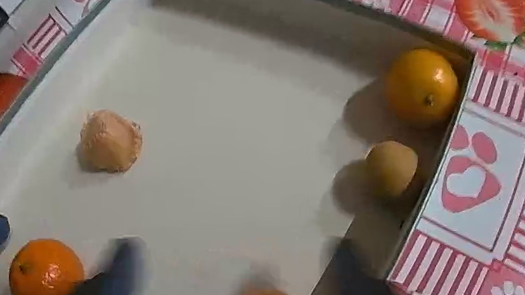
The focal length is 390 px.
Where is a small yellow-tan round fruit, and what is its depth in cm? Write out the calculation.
Position in the image: (389, 161)
Endpoints: (377, 192), (401, 143)
Size in pixels = √((401 − 377)² + (192 − 143)²) = 55 px
Real size ≈ 2.1 cm
Depth = focal length × real size ÷ size in pixels = 390 × 2.1 ÷ 55 = 14.9 cm
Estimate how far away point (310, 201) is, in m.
0.167
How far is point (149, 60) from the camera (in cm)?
23.1
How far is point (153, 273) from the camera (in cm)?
16.9
